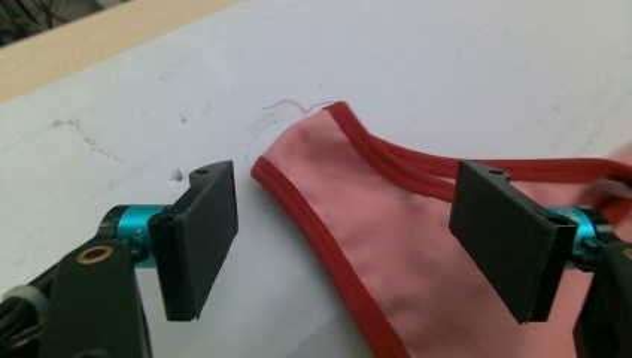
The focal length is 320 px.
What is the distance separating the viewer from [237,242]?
0.419 ft

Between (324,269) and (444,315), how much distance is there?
0.046 metres

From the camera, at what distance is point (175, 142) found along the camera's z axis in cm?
15.1

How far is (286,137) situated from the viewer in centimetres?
14.7

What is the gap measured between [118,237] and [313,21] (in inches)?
6.84

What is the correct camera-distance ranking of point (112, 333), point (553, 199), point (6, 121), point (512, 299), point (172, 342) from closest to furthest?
point (112, 333) < point (512, 299) < point (172, 342) < point (553, 199) < point (6, 121)

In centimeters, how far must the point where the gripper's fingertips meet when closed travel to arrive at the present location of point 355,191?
2.9

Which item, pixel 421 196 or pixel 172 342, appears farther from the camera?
pixel 421 196

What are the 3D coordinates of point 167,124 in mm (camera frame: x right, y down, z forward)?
(-72, -26, 156)

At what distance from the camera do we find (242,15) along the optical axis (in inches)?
7.92

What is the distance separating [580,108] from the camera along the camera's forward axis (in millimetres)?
172

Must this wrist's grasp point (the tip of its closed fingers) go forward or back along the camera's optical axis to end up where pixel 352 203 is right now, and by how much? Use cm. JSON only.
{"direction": "forward", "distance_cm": 2.2}

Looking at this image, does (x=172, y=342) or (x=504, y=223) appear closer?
(x=504, y=223)

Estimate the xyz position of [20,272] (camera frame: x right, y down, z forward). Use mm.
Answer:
(-110, 35, 119)

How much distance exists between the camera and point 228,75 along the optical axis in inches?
6.86

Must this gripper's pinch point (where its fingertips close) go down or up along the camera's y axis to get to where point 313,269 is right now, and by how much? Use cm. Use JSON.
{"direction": "down", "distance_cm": 3.2}

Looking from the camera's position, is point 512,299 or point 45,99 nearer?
point 512,299

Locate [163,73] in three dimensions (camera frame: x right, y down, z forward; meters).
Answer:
(-0.083, -0.057, 0.174)

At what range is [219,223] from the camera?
8.7cm

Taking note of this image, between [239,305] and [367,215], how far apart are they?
0.194 feet

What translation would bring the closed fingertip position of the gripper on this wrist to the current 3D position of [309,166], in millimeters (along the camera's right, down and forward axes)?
(-13, -8, 32)

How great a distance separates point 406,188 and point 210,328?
9.4 cm

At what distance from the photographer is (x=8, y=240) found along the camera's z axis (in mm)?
125

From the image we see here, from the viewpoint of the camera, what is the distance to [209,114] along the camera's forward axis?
0.526 feet

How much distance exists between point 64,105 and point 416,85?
0.595 ft

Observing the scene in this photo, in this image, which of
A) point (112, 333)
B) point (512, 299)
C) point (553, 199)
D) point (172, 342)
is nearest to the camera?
point (112, 333)

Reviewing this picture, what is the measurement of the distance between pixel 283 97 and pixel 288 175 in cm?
4.9
